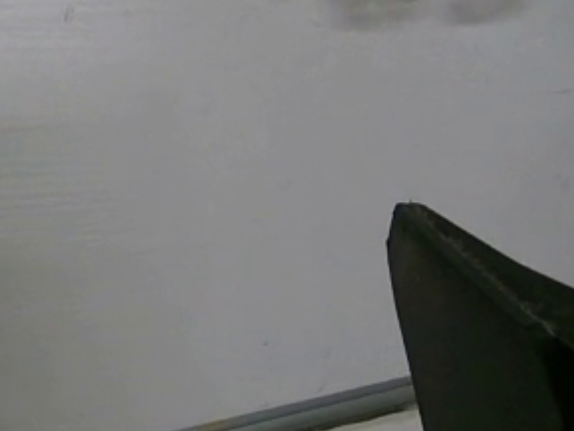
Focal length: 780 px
Q1. Is the point at [346, 392] more distant from the camera than 60 centimetres?
A1. no

Q2. Tell me how far into the scene the point at [205, 408] sits, measured from the camera. (Unit: centimetres) Digits only.
A2. 40

Q3. How far back from the lens is the point at [563, 92], in centimetres? Digits only.
A3. 47

Q4. need distance the point at [374, 80] to the point at [402, 76]
(Unit: centimetres) Digits only.
A4. 2

